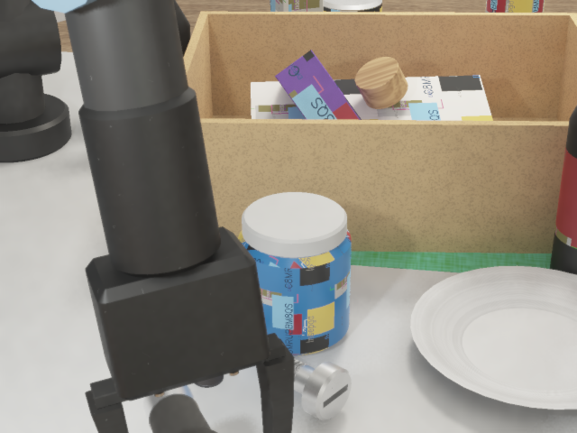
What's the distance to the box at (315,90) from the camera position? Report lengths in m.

about 0.90 m

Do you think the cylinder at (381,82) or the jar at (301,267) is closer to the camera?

the jar

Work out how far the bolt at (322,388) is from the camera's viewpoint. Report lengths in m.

about 0.68 m

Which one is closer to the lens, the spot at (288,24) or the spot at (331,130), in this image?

the spot at (331,130)

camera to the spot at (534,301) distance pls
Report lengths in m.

about 0.81 m

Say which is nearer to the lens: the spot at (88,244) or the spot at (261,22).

the spot at (88,244)

